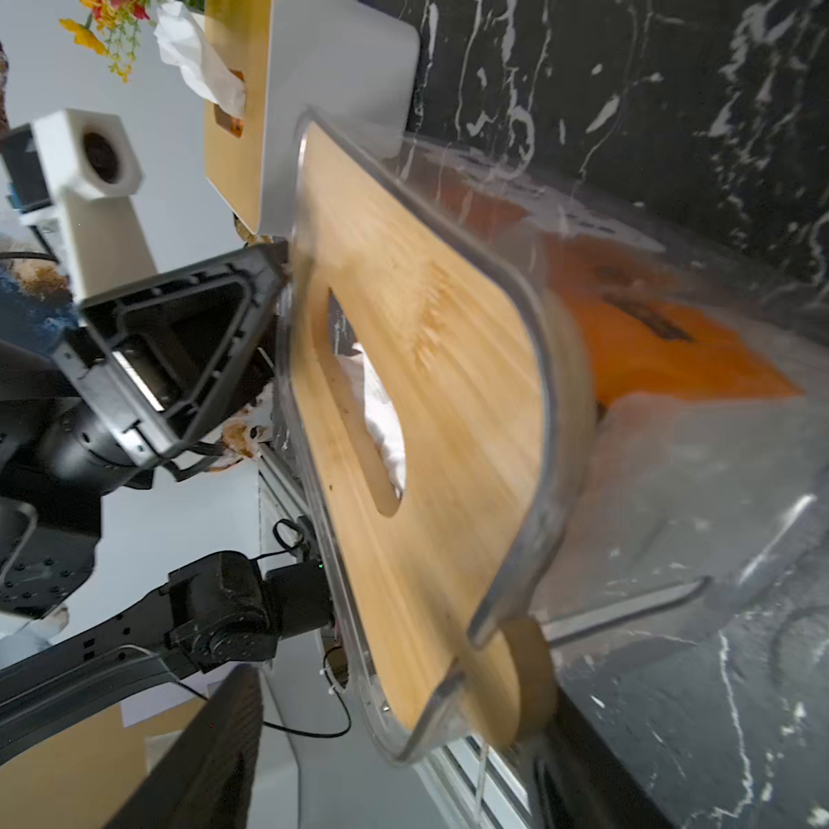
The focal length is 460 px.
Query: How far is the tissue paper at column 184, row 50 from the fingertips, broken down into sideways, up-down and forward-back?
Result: 5.0 in to the left, 5.9 in up, 11.0 in forward
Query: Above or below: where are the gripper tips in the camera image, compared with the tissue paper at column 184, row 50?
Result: below
